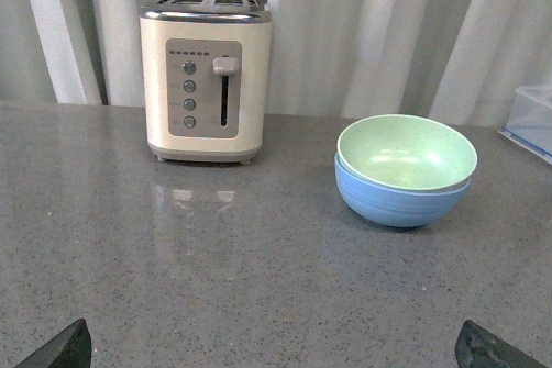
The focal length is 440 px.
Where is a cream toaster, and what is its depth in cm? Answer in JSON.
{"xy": [205, 44], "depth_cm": 47.8}
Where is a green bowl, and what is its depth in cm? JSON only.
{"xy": [403, 152], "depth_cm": 49.4}
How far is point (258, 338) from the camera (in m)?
0.315
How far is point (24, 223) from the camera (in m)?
0.438
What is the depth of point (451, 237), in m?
0.442
